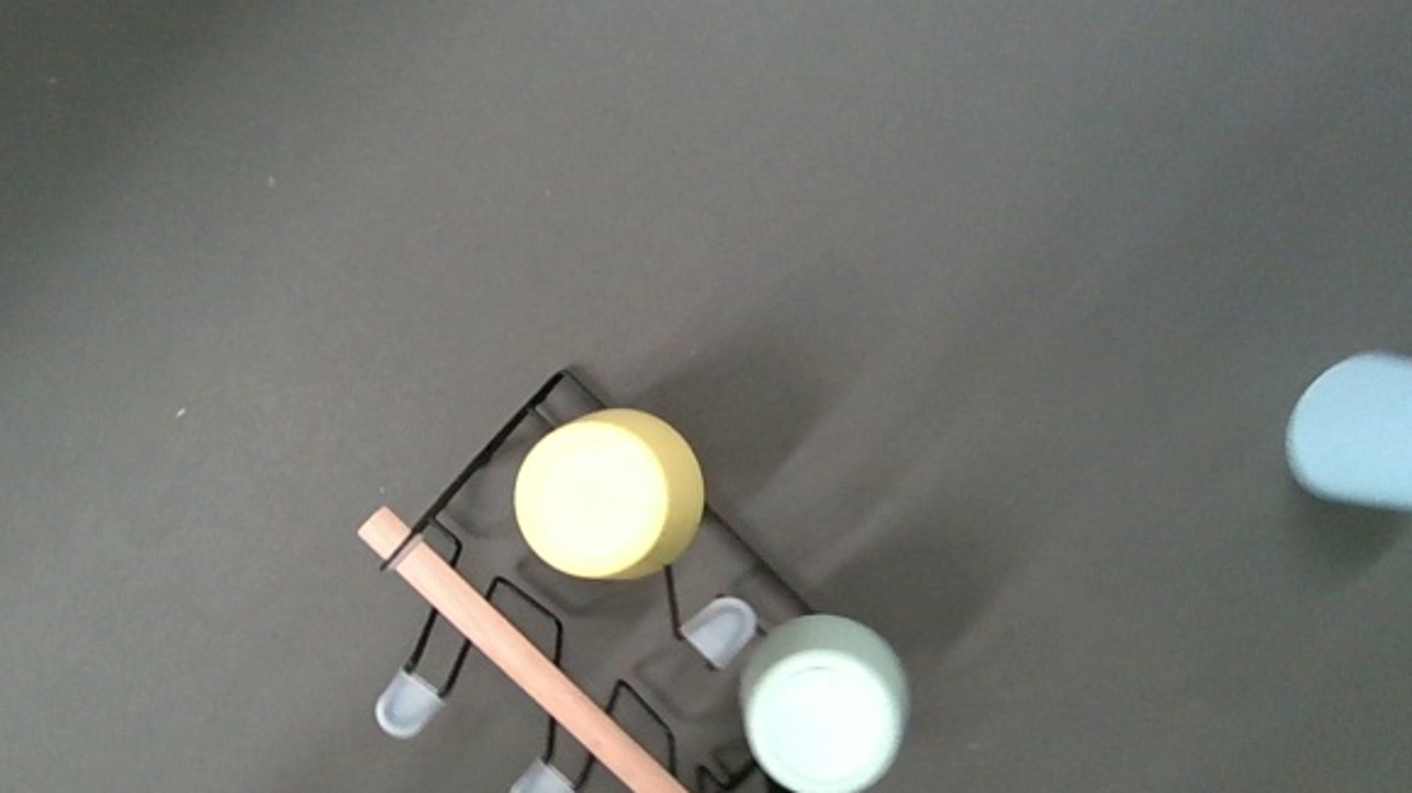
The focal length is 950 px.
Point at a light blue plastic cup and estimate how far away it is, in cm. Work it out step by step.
Pixel: (1349, 429)
Endpoints: (1347, 358), (1347, 504)
Size in the image = 504 - 358 = 146 px
Physical size ≈ 7.4 cm
Distance from the camera = focal length * physical size / size in the image = 950 * 7.4 / 146 = 48.2 cm
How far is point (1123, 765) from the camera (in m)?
0.527
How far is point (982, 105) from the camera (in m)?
0.457
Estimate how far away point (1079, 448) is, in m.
0.492
